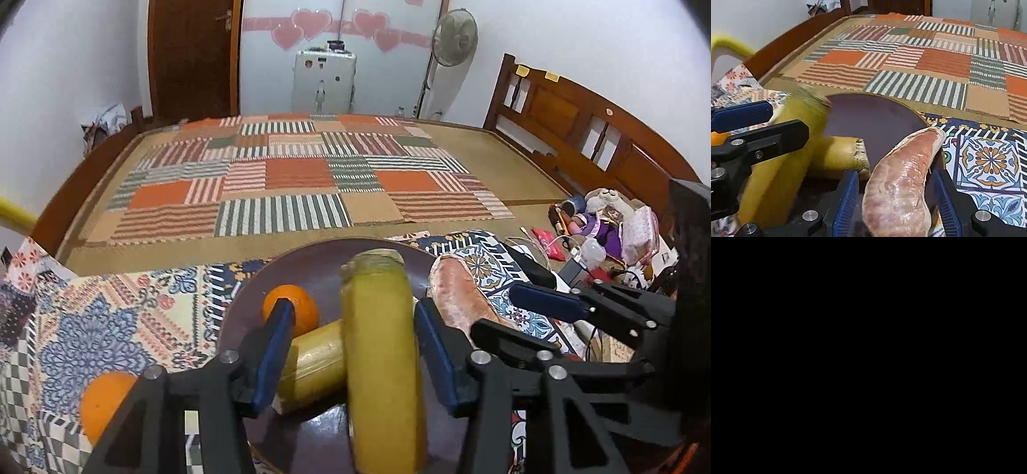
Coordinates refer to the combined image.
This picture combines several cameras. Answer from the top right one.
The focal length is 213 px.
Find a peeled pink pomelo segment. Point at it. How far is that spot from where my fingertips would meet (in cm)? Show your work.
Where the fingertips would meet: at (896, 183), depth ≈ 12.9 cm
Peeled pink pomelo segment: at (901, 192), depth ≈ 13.3 cm
Forward = object depth − fingertip depth = 13.3 − 12.9 = 0.4 cm
Right of the fingertips ≈ 0.3 cm
Down from the fingertips ≈ 0.7 cm
Total distance = √(forward² + right² + down²) = √(0.4² + 0.3² + 0.7²) = 0.9 cm
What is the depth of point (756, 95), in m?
0.311
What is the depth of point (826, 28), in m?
1.054
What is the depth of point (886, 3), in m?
2.416
